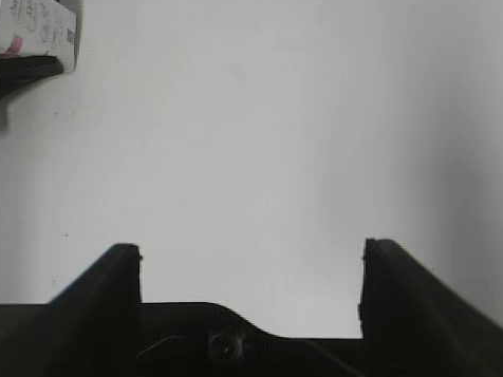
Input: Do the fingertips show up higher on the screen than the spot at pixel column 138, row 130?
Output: no
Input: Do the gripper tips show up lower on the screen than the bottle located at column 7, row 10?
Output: yes
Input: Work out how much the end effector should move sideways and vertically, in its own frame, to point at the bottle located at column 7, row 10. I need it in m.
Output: 0.164 metres left; 0.025 metres up
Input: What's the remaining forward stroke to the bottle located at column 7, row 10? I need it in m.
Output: 0.282 metres
